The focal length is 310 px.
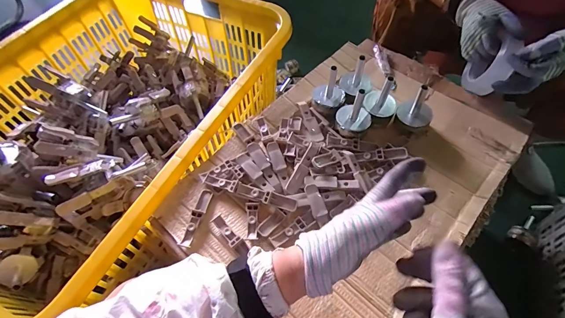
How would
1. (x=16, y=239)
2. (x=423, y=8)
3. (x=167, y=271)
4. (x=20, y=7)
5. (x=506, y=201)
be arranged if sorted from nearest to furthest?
1. (x=167, y=271)
2. (x=16, y=239)
3. (x=423, y=8)
4. (x=506, y=201)
5. (x=20, y=7)

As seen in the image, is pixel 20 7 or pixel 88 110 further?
pixel 20 7

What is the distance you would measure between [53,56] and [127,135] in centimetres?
32.9

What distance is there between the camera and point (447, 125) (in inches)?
23.27

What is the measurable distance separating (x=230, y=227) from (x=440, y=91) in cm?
49.2

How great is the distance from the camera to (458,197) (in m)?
0.521

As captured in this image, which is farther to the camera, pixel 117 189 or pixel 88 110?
pixel 88 110

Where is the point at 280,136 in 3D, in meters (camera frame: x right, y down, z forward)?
(-0.003, -0.041, 0.571)

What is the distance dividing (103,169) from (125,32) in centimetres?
61.5

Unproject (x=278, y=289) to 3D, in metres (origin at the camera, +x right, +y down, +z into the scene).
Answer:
(-0.004, 0.123, 0.294)

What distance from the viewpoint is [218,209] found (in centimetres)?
50.1

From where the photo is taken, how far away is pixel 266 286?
0.955 ft

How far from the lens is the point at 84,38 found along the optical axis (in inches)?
35.71

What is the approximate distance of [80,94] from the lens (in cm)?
73.7

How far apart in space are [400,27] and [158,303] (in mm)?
743

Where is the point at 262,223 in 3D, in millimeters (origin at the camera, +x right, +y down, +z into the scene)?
(-32, 99, 482)

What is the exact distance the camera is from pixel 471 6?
0.601m

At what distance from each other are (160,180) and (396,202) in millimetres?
374

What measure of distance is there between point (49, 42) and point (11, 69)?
0.114 m

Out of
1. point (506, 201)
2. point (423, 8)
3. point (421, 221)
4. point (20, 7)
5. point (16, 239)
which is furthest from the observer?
point (20, 7)

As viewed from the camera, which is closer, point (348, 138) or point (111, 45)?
point (348, 138)

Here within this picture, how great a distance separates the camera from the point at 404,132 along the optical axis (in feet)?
1.879

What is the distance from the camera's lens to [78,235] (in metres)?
0.635
